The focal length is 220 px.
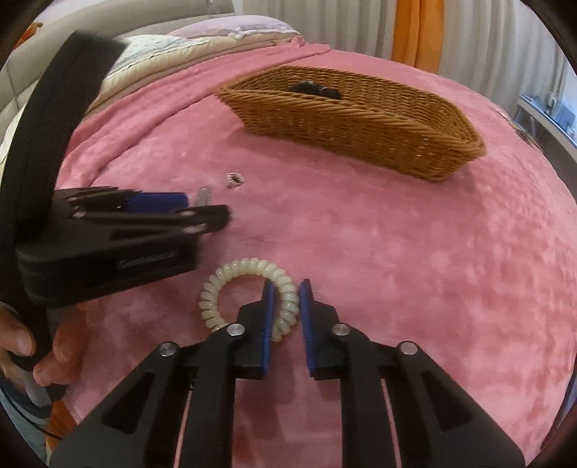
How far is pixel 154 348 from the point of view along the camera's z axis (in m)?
0.100

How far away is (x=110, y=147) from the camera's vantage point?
235 mm

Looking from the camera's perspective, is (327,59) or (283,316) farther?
(327,59)

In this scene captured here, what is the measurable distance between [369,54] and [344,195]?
1948 mm

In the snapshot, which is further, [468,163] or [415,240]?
[468,163]

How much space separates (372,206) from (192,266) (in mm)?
136

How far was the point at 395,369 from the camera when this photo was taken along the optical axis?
61 mm

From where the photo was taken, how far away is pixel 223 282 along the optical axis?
0.415ft

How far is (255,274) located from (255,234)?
0.104 feet

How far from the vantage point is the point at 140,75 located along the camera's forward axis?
1.193 feet

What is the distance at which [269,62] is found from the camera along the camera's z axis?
1.782 ft

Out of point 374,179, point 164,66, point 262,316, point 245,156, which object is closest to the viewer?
point 262,316

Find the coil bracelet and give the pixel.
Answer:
(249, 295)

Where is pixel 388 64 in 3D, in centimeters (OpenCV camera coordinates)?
(48.6, -82.3, 75.7)

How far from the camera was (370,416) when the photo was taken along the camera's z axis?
0.130ft

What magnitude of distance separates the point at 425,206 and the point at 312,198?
100mm

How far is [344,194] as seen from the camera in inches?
6.85

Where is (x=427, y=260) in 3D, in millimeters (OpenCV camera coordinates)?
(98, 19, 133)
